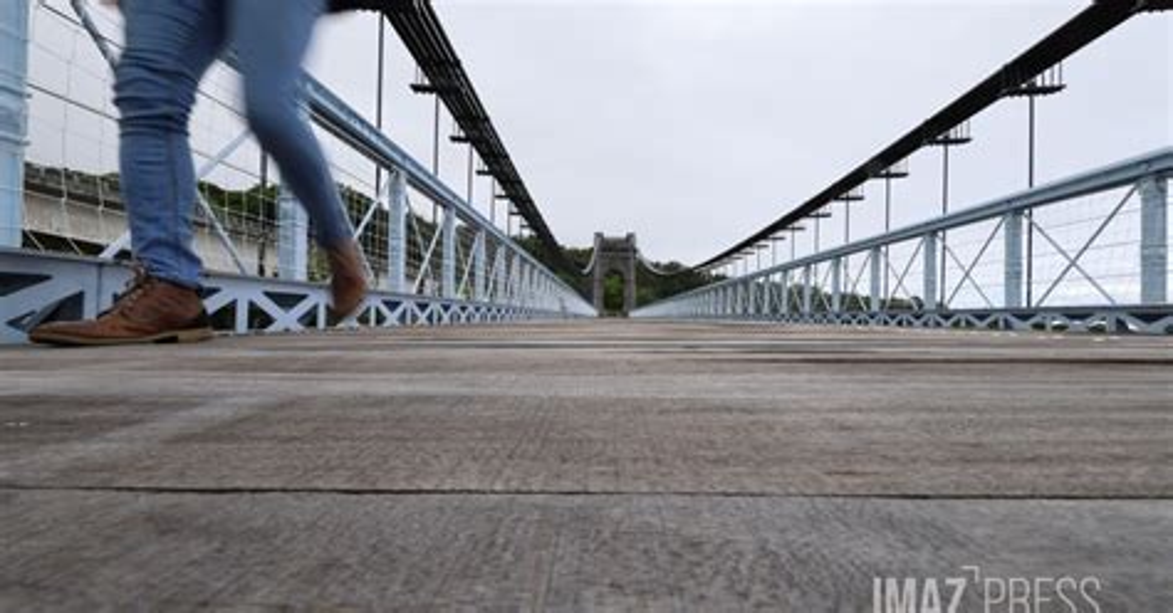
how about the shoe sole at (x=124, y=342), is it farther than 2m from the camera no
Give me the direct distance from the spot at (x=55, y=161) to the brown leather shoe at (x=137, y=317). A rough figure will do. 0.4m
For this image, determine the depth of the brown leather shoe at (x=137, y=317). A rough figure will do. 1.6m
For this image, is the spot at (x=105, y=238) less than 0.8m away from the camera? no
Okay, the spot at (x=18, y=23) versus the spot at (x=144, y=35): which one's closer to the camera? the spot at (x=144, y=35)
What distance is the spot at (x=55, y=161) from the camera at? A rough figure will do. 1.8m
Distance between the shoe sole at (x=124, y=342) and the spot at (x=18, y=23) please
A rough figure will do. 0.6m
